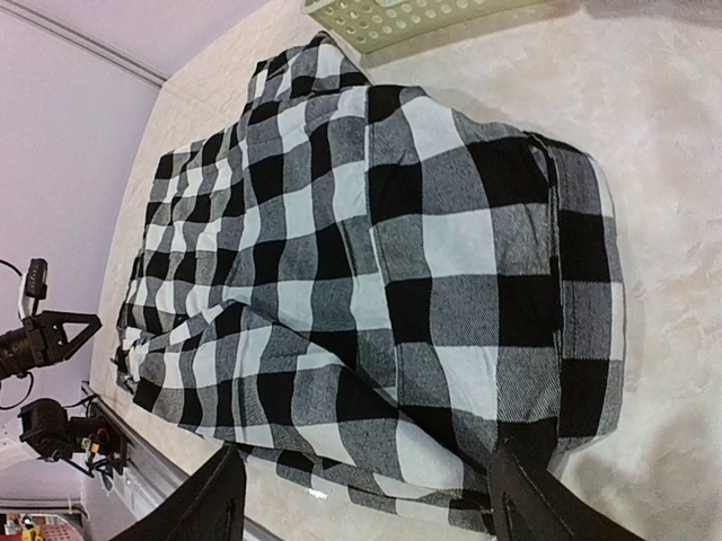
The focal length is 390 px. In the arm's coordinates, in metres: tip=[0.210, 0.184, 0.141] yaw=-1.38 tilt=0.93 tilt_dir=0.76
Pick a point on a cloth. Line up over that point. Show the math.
Cloth: pixel (375, 290)
Going straight down, the gripper lands at: (491, 424)
Gap right in the image ≈ -0.079 m
Gap up in the image ≈ 0.087 m
Image right, in the arm's axes = (cos(yaw), sin(yaw)) = (cos(-1.38), sin(-1.38)) = (0.190, -0.982)
Image up, in the arm's axes = (-sin(yaw), cos(yaw)) = (0.982, 0.190)
Move = gap right * image right + gap up * image up = -0.079 * (0.190, -0.982) + 0.087 * (0.982, 0.190) = (0.070, 0.094) m
Target = tip + move = (0.210, 0.184) + (0.070, 0.094) = (0.280, 0.278) m
Length of the move = sqrt(0.070^2 + 0.094^2) = 0.117 m
Already lined up (within 0.02 m)? 0.117 >= 0.02, so no
